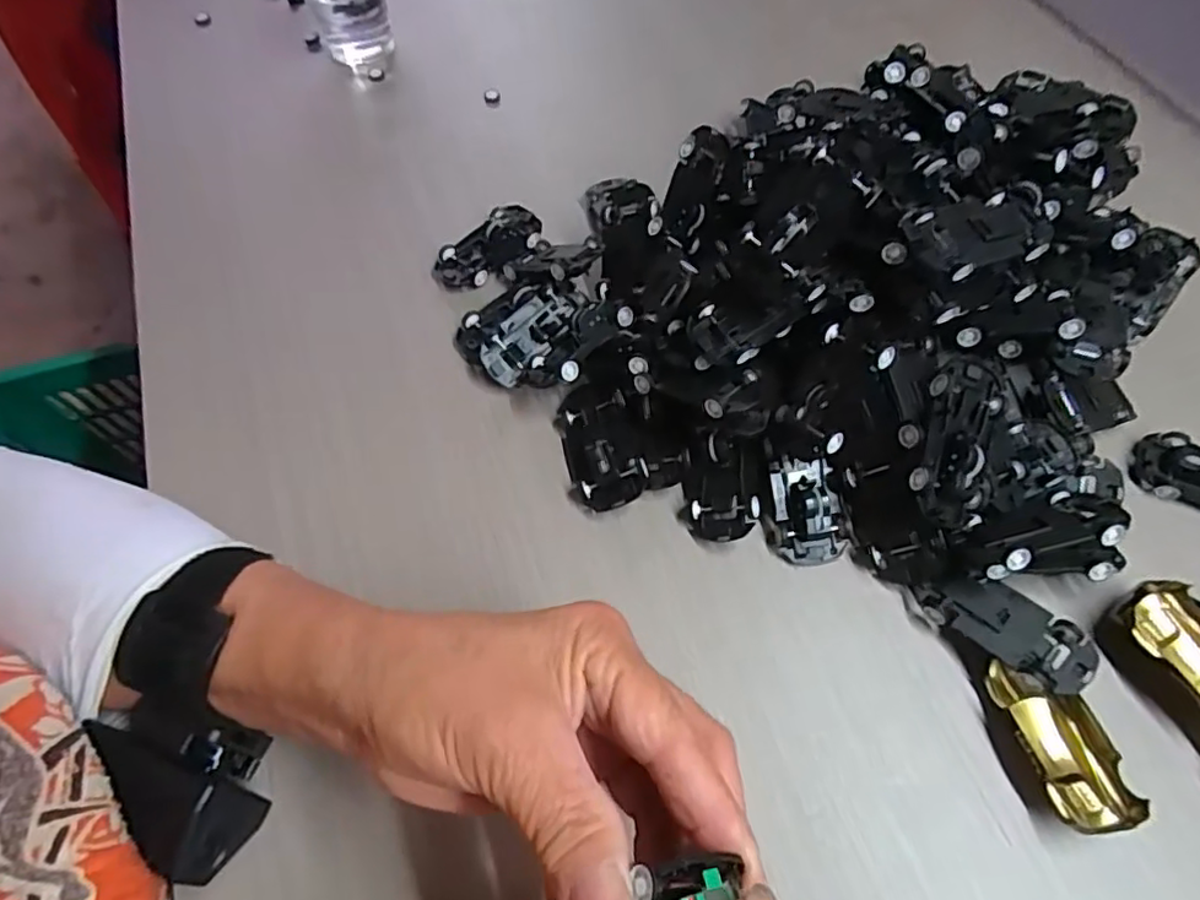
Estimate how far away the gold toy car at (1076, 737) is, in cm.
25.3
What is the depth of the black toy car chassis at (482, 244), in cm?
37.7
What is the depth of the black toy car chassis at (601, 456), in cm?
31.6
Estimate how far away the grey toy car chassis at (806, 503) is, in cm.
29.5
